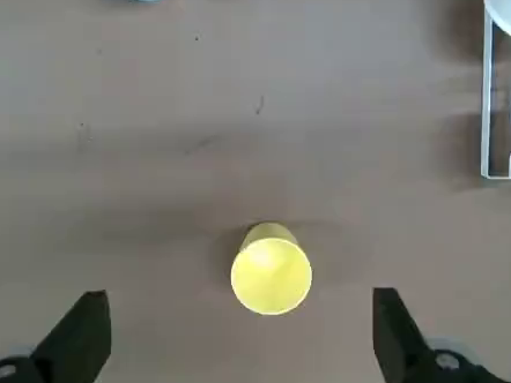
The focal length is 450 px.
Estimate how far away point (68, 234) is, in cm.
49.5
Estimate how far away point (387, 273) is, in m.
0.506
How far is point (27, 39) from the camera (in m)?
0.469
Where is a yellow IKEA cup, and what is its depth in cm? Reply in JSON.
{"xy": [271, 276], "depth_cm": 45.5}
